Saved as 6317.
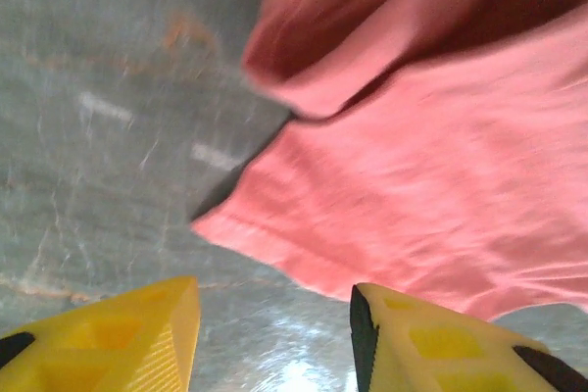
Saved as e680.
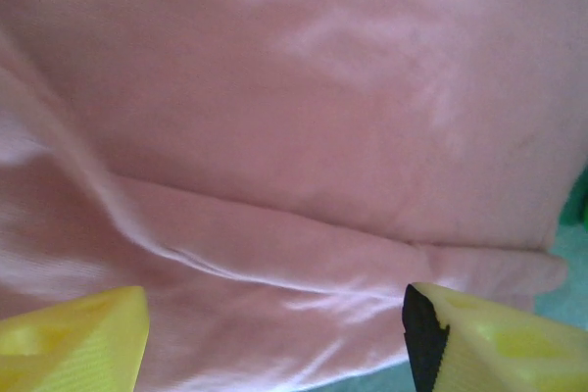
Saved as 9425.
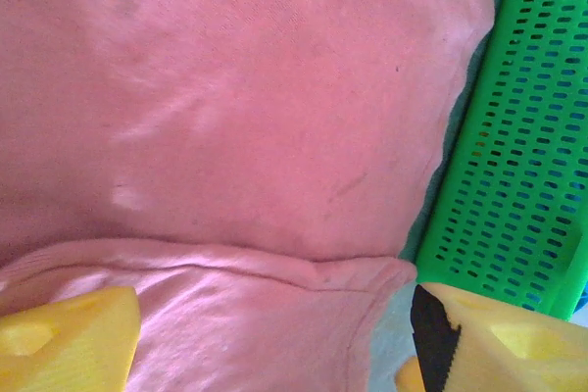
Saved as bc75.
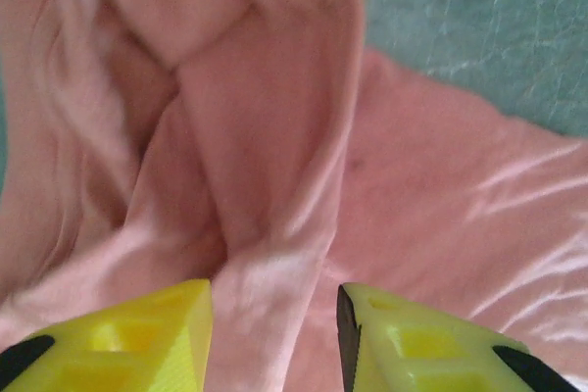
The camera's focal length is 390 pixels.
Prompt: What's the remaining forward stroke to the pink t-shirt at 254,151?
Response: 5 cm

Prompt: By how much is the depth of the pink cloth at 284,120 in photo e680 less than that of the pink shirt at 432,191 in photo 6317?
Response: 4 cm

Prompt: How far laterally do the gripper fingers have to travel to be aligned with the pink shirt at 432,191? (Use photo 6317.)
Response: Right by 7 cm

